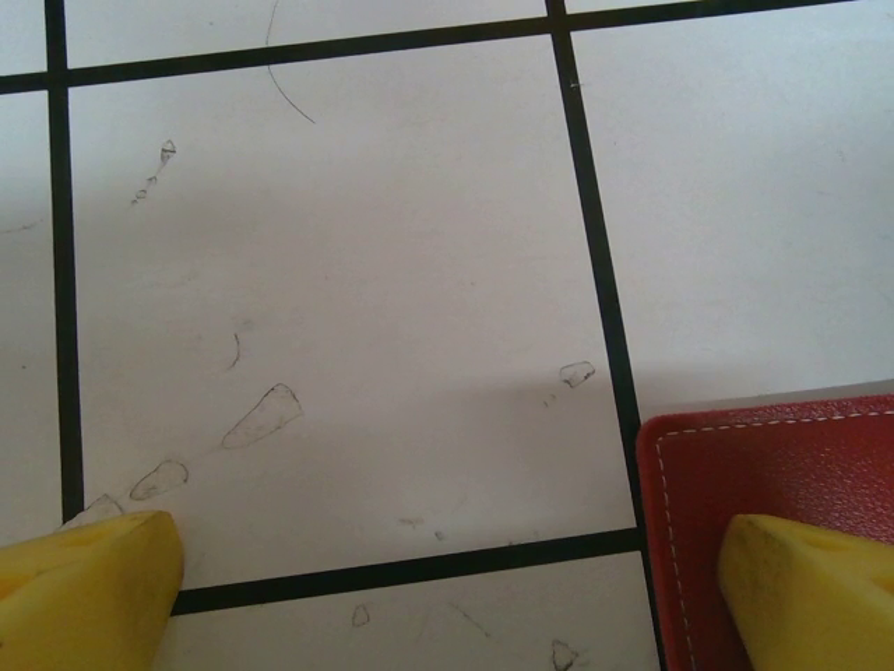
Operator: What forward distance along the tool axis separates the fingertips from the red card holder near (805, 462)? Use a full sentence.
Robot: The fingertips would come level with the red card holder after a forward move of 0.3 inches.
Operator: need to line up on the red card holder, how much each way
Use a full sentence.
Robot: The lateral and vertical move bringing the gripper in line with the red card holder is 2.4 inches right and 0.4 inches up.
